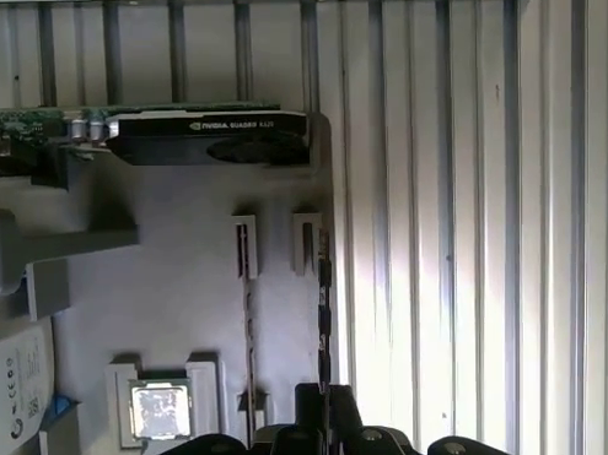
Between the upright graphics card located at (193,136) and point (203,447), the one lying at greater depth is the upright graphics card located at (193,136).
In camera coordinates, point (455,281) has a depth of 29.5 cm.
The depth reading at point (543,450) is 30.2 cm.
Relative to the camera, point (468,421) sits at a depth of 30.0 cm.
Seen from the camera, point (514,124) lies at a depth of 29.3 cm.
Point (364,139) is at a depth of 29.0 cm.
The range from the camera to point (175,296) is 28.6 cm.
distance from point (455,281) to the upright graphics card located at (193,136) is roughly 17.8 cm
